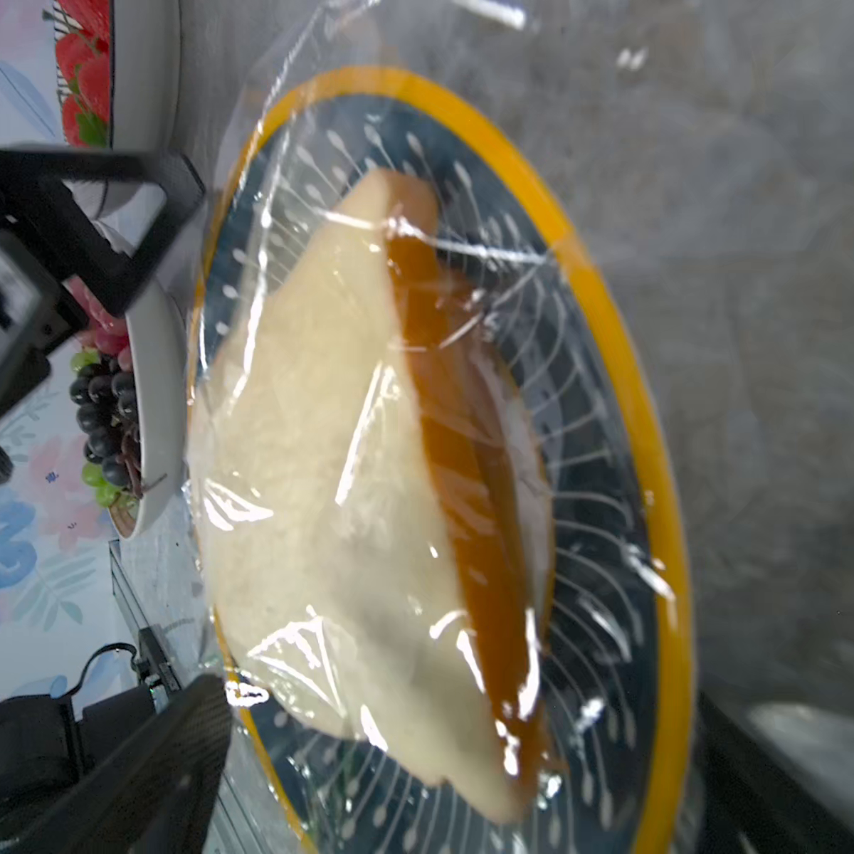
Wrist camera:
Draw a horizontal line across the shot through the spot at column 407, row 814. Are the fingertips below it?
No

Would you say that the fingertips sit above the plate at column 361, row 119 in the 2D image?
No

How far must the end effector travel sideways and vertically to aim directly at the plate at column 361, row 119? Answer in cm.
Left by 1.9 centimetres / up by 9.6 centimetres

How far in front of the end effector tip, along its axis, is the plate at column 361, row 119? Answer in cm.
Around 5.0 centimetres

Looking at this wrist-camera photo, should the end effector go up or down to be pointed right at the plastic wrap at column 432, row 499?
Up

